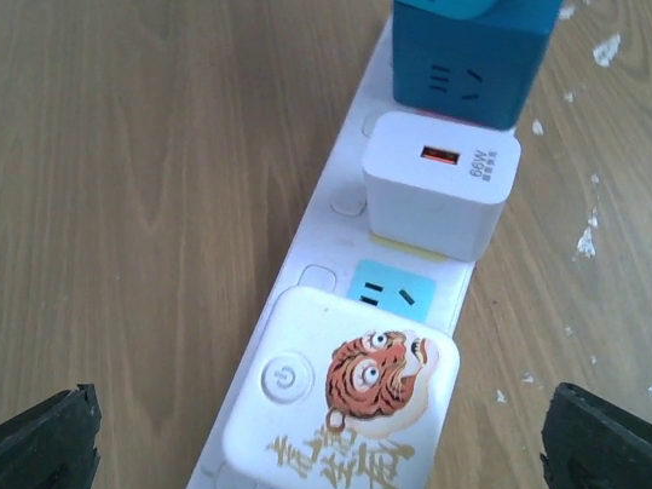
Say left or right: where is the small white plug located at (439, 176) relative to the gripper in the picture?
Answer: Right.
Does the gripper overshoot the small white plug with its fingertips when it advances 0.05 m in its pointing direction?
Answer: No.
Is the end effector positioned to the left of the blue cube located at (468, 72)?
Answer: Yes.
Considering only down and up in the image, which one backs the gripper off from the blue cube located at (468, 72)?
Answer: Down.
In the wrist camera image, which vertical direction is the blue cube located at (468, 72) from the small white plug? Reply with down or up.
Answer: Up.
